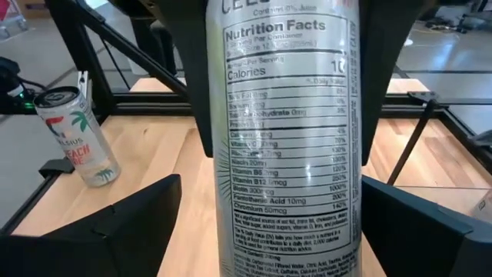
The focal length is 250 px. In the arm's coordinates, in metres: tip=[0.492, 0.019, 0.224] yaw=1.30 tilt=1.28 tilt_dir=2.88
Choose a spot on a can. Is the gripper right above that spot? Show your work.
Can: pixel (288, 138)
Going straight down, the gripper lands at: (267, 182)
Error right in the image ≈ 0.004 m
Error up in the image ≈ -0.015 m (measured parallel to the ground, though from here the point appears above the landing spot)
Image right, in the arm's axes = (cos(yaw), sin(yaw)) = (cos(1.30), sin(1.30)) = (0.267, 0.964)
Image up, in the arm's axes = (-sin(yaw), cos(yaw)) = (-0.964, 0.267)
Move = error right · image right + error up · image up = 0.004 · (0.267, 0.964) + (-0.015) · (-0.964, 0.267) = (0.016, 0.000) m
Target = tip + move = (0.492, 0.019) + (0.016, 0.000) = (0.508, 0.019) m
Distance to move = √(0.016² + 0.000²) = 0.016 m
Lined up (within 0.02 m)? 0.016 < 0.02, so yes
